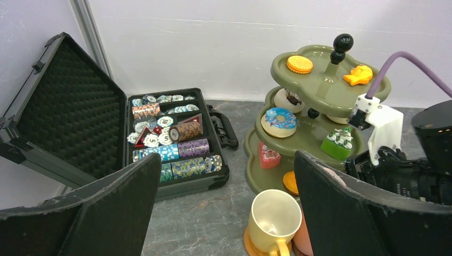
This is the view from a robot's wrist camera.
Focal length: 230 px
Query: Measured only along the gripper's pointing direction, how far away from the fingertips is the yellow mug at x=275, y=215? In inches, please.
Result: The yellow mug at x=275, y=215 is 2.4 in ahead.
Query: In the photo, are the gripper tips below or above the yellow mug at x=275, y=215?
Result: In the photo, the gripper tips are above the yellow mug at x=275, y=215.
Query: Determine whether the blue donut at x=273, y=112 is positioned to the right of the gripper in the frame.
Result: yes
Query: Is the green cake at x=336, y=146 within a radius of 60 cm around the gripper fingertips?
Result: yes
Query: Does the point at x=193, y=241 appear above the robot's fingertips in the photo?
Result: No.
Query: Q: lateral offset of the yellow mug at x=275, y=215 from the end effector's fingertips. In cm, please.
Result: 8.4 cm to the right, more or less.
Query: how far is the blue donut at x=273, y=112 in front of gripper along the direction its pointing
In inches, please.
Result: 9.1 in more.
